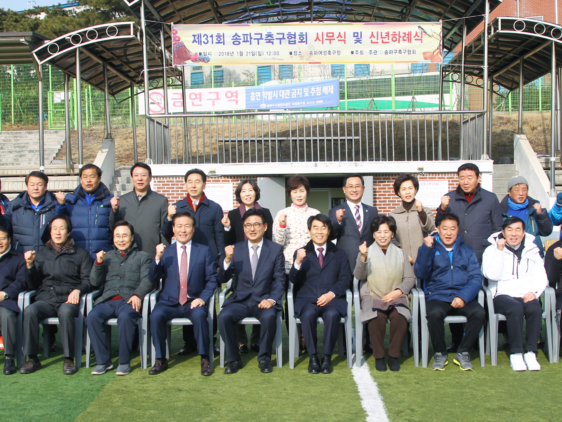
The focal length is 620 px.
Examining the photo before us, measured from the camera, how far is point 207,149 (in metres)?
14.3

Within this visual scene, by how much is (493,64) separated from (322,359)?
35.2 feet

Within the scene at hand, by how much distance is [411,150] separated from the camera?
1037 centimetres

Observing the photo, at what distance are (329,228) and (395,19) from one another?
9097 mm

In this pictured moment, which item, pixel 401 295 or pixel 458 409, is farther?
pixel 401 295

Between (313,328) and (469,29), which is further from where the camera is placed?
(469,29)

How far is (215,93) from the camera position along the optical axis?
14467 mm

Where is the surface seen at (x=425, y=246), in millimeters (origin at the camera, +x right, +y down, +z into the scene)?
(1207, 295, 5173)

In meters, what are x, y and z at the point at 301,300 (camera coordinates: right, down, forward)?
(0.18, 0.76, 5.33)

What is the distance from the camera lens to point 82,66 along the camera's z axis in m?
12.6

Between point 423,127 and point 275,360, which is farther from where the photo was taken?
point 423,127

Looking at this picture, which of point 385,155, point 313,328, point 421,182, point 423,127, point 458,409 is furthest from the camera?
point 423,127

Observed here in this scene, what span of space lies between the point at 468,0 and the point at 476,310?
26.8 ft

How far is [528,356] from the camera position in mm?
5111

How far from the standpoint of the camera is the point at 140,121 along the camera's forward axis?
20.0 metres

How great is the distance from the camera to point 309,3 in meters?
12.5

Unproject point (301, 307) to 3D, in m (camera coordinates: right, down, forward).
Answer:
(0.17, 0.81, 5.26)

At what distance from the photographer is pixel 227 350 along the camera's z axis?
5.11 meters

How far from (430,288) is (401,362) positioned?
26.7 inches

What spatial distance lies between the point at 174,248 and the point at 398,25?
23.8 ft

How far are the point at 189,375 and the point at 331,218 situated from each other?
1.98 meters

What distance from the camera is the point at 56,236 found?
5442 millimetres

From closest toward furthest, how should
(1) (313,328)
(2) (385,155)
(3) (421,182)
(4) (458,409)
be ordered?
(4) (458,409) < (1) (313,328) < (3) (421,182) < (2) (385,155)
